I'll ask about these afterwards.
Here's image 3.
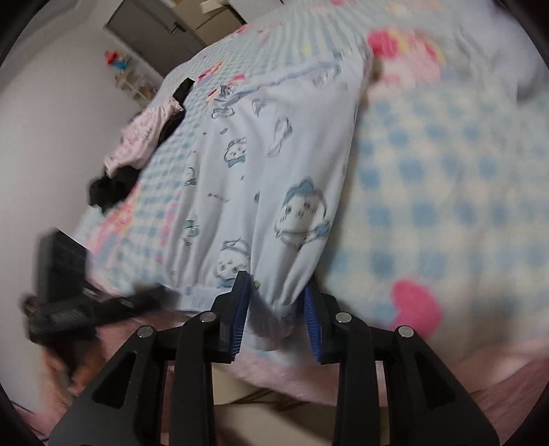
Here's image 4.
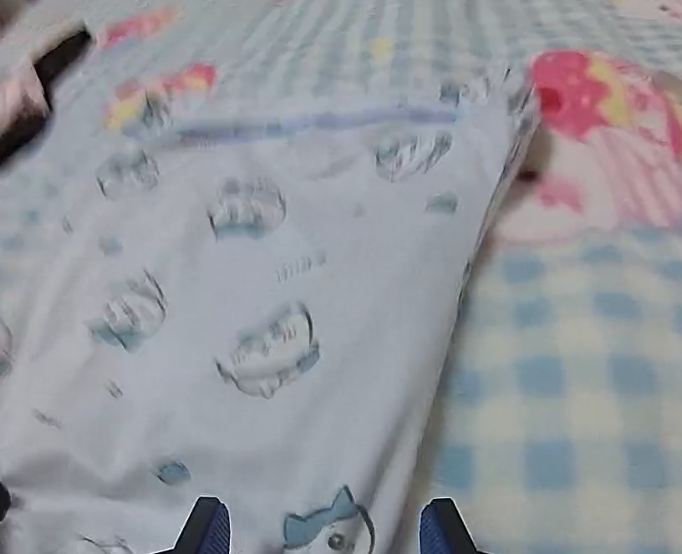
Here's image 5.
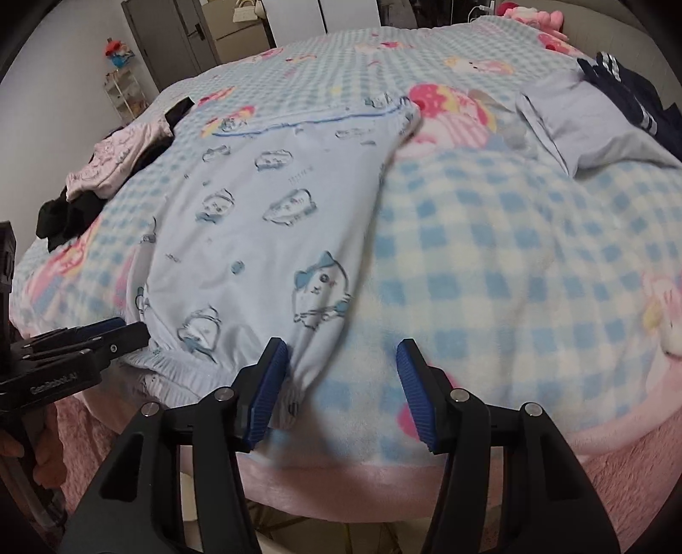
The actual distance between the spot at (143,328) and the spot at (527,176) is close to 300 mm.
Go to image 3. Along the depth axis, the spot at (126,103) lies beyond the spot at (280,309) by 1602 mm.
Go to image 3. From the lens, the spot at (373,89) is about 157 mm away.
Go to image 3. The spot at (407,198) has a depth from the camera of 107 mm.
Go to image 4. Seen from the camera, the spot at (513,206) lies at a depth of 218 mm.
